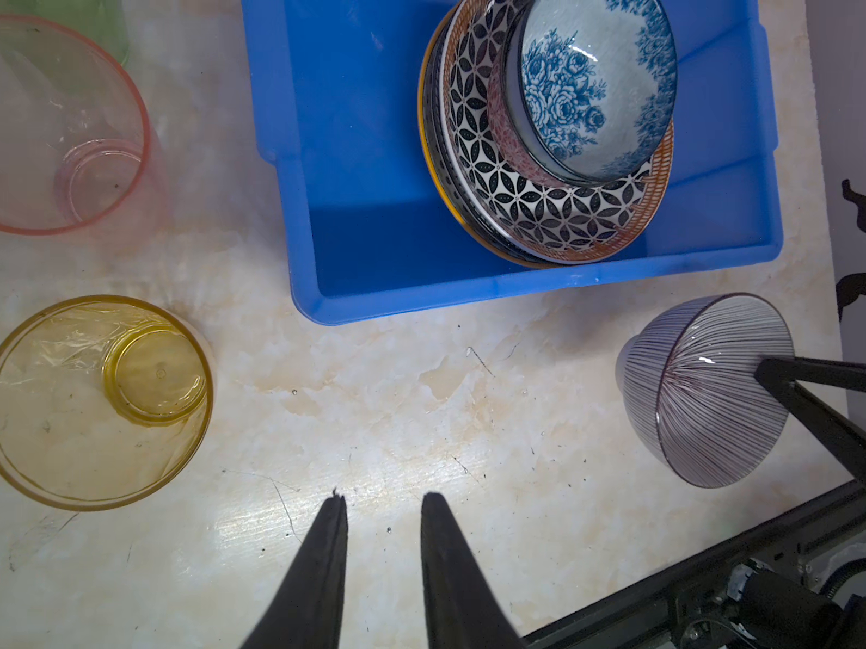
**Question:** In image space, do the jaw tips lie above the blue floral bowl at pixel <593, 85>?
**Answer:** no

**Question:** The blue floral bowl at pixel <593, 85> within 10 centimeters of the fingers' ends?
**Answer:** no

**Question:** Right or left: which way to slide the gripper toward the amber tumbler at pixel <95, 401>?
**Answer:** left

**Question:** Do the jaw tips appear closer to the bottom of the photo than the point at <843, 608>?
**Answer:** no

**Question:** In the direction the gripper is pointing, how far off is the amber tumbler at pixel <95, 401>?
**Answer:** 11.8 centimeters

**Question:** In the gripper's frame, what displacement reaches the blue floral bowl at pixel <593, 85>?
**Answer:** 15.5 centimeters right / 10.6 centimeters up / 23.7 centimeters forward

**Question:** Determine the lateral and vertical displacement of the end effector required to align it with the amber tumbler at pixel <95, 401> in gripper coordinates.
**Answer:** 17.2 centimeters left / 5.8 centimeters down

